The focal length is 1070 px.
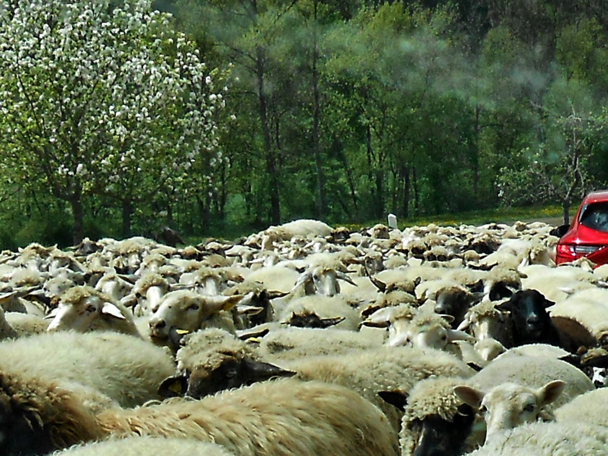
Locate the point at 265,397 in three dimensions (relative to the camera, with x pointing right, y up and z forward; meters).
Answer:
(-0.17, -0.73, 4.64)

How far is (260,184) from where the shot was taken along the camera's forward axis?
43.9m

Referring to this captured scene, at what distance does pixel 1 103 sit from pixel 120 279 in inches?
609

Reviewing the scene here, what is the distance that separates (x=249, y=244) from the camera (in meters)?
22.2

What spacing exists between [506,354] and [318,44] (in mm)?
37903

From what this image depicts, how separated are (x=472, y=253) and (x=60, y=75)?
12863mm

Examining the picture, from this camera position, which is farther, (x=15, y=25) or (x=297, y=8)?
(x=297, y=8)

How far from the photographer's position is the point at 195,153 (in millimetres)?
29635

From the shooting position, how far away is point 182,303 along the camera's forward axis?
790cm

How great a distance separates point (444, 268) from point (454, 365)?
25.7 feet

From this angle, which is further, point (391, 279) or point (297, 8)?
point (297, 8)

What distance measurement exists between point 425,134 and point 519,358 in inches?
1655

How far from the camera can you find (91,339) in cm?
612

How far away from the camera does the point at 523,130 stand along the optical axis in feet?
166

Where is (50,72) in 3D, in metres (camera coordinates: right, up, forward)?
(-6.19, 3.82, 25.70)

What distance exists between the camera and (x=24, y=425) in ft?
12.8

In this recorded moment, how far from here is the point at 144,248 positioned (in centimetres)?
1848

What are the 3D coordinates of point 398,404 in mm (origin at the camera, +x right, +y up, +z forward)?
(452, -857, 5309)

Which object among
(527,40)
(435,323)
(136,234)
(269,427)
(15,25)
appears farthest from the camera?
(527,40)

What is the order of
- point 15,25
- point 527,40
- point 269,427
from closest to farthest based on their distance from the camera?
point 269,427
point 15,25
point 527,40

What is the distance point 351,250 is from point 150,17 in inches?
591

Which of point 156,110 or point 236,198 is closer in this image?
point 156,110

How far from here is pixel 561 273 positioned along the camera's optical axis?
457 inches
